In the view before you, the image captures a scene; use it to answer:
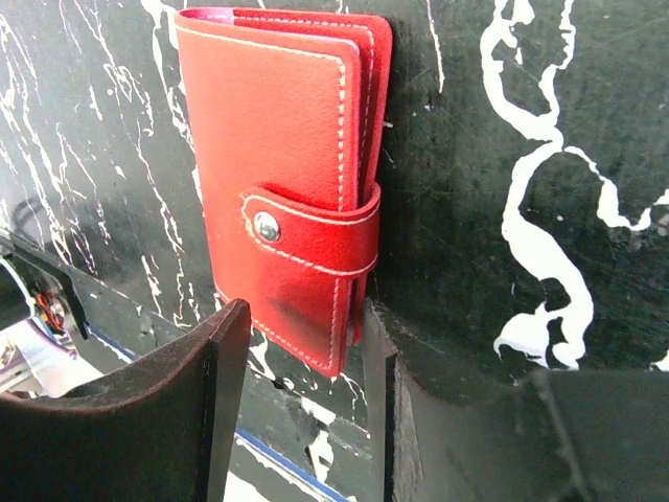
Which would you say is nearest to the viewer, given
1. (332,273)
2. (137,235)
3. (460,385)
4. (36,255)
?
(460,385)

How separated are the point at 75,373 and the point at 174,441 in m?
0.538

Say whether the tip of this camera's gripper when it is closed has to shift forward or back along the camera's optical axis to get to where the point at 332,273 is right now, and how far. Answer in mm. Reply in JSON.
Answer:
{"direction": "back", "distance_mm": 21}

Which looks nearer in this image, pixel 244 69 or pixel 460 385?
pixel 460 385

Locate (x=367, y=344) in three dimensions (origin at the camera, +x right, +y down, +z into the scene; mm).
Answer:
(9, 27, 131)

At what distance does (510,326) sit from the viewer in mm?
131

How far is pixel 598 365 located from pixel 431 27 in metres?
0.097

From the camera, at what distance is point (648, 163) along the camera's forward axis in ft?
0.310

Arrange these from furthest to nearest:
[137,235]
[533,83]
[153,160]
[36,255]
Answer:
[36,255] > [137,235] > [153,160] > [533,83]

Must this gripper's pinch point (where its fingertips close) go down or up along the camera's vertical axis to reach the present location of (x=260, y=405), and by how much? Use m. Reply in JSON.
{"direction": "down", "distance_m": 0.068}

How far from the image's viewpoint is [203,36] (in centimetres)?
11.8

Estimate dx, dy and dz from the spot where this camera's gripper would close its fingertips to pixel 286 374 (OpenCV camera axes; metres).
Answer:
(-0.013, 0.041, 0.072)

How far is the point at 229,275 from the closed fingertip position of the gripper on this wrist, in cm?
3.3

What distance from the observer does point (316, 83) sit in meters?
0.104

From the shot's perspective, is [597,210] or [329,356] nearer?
[597,210]

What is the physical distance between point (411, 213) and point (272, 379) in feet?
0.445

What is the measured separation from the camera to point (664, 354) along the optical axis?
0.108 metres

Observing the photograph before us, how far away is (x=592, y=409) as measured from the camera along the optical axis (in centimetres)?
3.2

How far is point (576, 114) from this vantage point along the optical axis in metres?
0.099

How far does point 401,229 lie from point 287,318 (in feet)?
0.157

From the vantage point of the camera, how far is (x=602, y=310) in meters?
0.113

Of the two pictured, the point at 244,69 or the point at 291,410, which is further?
the point at 291,410

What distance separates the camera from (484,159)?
11.6cm

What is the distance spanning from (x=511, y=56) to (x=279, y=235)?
74mm

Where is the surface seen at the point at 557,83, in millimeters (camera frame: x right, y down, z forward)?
(48, -36, 99)

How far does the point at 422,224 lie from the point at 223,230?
67mm

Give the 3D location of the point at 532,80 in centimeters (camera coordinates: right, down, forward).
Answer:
(4.4, -3.8, 10.1)
